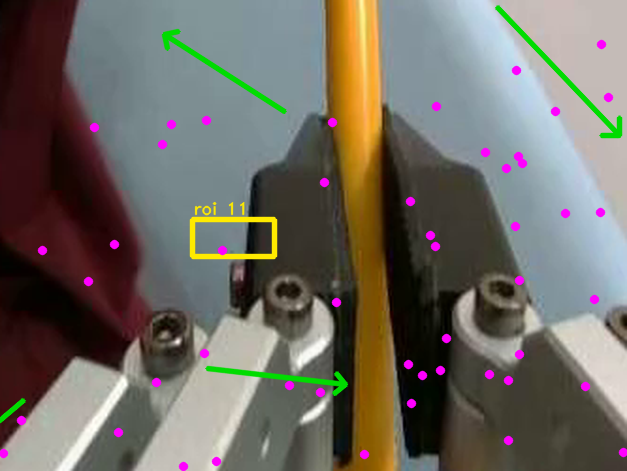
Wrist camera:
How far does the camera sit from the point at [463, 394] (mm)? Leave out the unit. 91
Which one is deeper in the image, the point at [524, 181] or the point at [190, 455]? point at [524, 181]
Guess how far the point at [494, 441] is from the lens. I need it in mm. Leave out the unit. 89
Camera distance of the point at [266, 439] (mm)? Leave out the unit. 77
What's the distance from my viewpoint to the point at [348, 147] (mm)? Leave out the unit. 126
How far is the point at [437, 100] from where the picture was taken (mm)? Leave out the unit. 532
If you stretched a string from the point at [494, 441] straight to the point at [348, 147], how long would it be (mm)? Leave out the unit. 54
